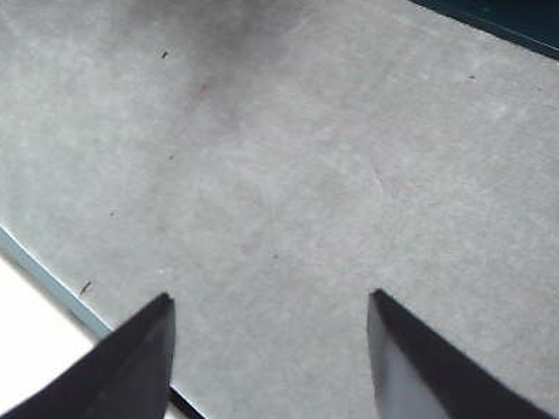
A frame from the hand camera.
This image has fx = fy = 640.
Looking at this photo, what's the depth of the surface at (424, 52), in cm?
Approximately 36.0 cm
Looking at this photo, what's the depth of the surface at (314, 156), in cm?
Approximately 35.9 cm
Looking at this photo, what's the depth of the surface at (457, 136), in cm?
Approximately 33.8 cm
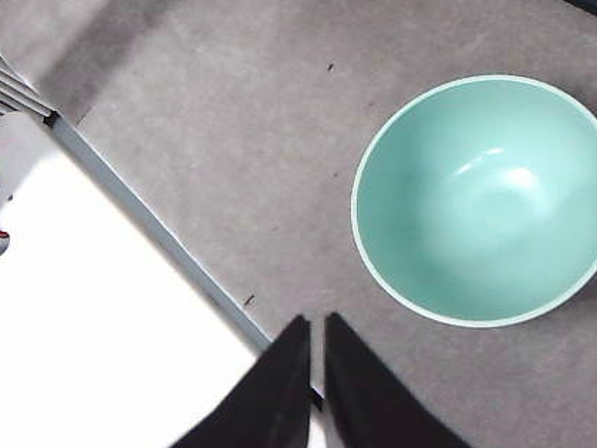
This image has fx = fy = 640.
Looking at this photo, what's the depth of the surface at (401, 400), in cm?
Approximately 9.0 cm
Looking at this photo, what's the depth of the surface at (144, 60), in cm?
Approximately 49.1 cm
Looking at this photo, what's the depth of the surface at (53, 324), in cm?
Approximately 45.2 cm
